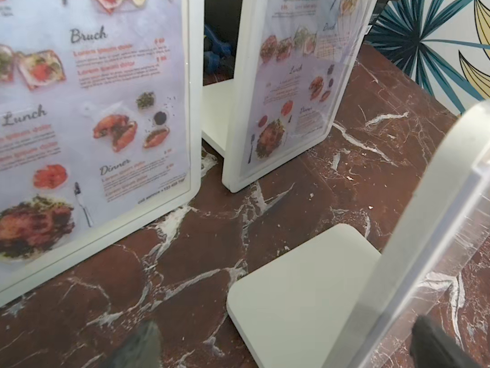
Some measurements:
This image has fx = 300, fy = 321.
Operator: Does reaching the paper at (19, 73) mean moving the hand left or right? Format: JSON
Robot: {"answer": "left"}
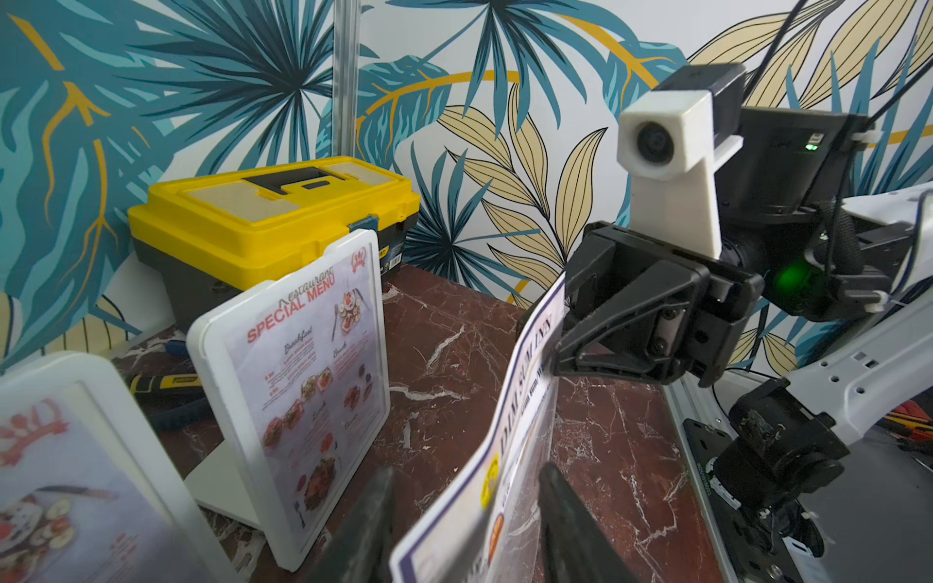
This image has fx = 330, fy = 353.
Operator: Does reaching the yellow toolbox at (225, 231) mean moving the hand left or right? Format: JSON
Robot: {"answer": "left"}
